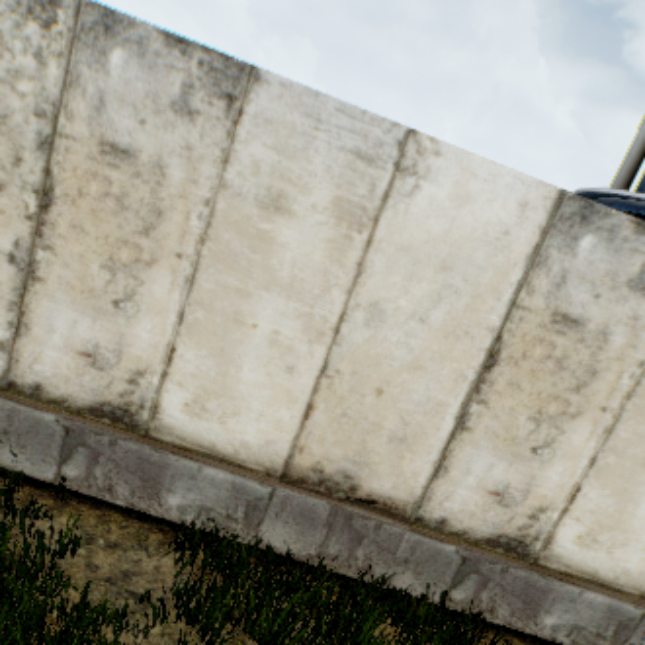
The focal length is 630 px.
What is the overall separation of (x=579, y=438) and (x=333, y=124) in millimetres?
3226

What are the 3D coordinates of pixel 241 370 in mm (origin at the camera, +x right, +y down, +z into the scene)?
(-675, 423, 5147)

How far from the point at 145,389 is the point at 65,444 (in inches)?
34.1

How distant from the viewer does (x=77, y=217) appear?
493 centimetres

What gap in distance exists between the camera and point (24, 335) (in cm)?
506

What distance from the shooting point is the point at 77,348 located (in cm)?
509

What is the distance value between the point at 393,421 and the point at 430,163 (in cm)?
201

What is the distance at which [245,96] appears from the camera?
483 centimetres

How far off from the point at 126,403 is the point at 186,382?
1.82 ft

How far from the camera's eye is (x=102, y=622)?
389cm

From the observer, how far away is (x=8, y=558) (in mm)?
4325

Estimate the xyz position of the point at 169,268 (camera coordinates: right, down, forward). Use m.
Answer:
(-1.21, -0.38, 5.00)

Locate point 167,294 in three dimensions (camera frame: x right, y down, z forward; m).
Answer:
(-1.24, -0.19, 5.03)

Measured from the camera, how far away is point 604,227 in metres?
5.04

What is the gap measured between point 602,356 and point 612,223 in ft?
3.37

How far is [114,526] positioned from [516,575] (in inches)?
144

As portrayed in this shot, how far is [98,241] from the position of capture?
4956mm

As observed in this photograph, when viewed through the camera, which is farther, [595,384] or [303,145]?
[595,384]

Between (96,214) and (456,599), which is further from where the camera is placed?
(456,599)

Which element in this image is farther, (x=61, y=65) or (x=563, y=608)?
(x=563, y=608)

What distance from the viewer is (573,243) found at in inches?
199
